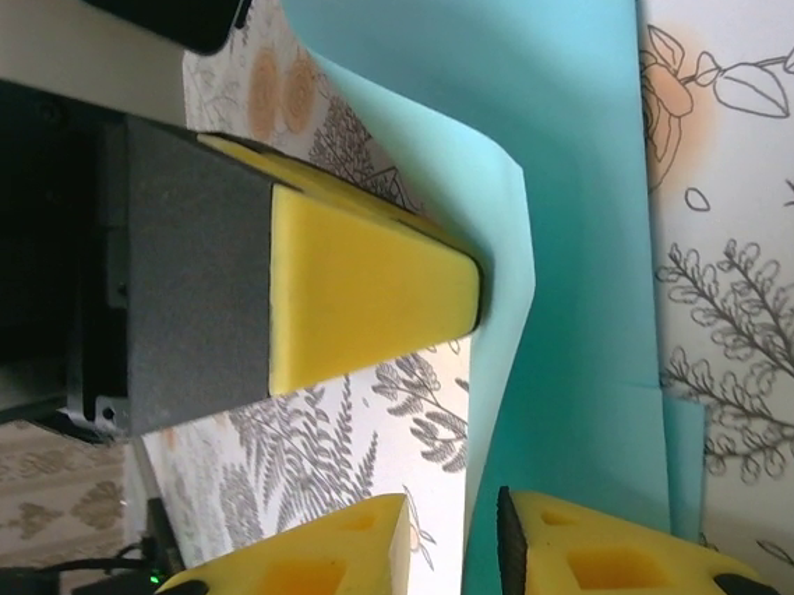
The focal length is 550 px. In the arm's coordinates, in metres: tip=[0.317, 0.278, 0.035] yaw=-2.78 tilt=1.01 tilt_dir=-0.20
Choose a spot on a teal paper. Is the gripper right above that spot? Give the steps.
Teal paper: at (684, 416)
Where the gripper would land: (473, 511)
Gap right in the picture: about 0.029 m
Gap up in the picture: about 0.018 m
Picture right, in the arm's axes = (cos(yaw), sin(yaw)) = (cos(-2.78), sin(-2.78)) = (-0.935, -0.354)
Picture up, in the arm's axes = (-sin(yaw), cos(yaw)) = (0.354, -0.935)
Move = gap right * picture right + gap up * picture up = 0.029 * (-0.935, -0.354) + 0.018 * (0.354, -0.935) = (-0.021, -0.027) m
New position = tip + move = (0.317, 0.278) + (-0.021, -0.027) = (0.296, 0.251) m
Length of the move = sqrt((-0.021)^2 + (-0.027)^2) = 0.034 m
Lined up (within 0.02 m)? 0.034 >= 0.02, so no
